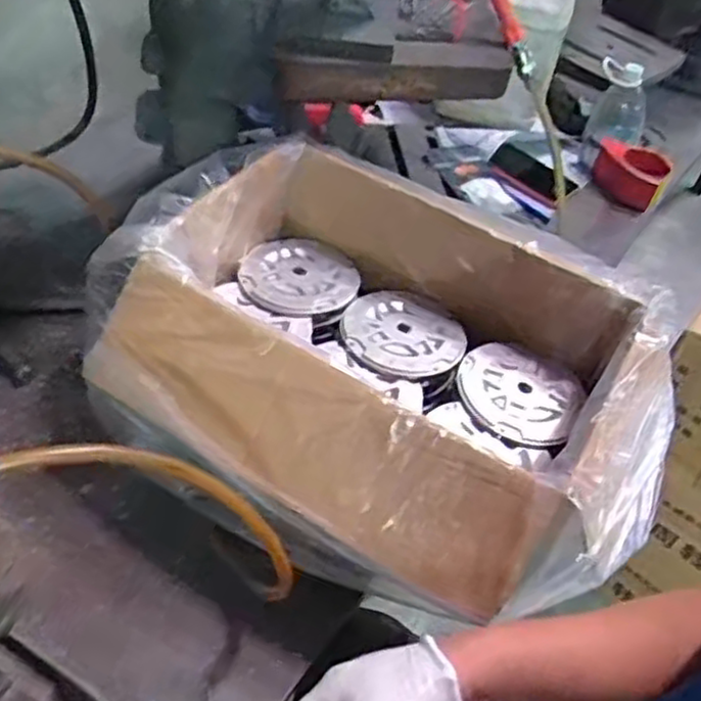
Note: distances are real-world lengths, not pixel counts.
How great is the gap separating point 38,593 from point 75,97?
2.865 ft

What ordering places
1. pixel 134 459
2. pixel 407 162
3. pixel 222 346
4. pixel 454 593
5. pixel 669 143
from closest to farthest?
pixel 134 459 → pixel 454 593 → pixel 222 346 → pixel 407 162 → pixel 669 143

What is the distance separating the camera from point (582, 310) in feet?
2.56

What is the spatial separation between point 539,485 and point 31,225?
763 mm

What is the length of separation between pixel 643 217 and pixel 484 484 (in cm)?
68.1

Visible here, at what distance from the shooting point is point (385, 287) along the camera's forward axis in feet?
2.92

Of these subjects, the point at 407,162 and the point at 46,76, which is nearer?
the point at 407,162

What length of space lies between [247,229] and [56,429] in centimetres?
30.9

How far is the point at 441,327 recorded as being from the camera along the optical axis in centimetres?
82.9

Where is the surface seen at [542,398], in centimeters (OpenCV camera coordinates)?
(19.7, 4.9, 77.1)

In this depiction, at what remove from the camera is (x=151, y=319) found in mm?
685

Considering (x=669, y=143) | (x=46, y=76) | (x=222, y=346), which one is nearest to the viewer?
(x=222, y=346)

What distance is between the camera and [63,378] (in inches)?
33.75

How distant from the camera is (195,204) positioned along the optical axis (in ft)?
2.48

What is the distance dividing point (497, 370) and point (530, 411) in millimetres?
61

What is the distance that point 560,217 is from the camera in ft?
3.68

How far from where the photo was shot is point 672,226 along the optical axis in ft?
6.82

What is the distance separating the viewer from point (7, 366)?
0.86m

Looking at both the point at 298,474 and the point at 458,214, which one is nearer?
the point at 298,474

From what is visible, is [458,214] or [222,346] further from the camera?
[458,214]

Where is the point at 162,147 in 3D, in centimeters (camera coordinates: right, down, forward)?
(-24.9, -27.0, 99.4)

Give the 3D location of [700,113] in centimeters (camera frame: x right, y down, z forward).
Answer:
(77.4, -52.3, 165.8)

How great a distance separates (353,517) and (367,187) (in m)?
0.36
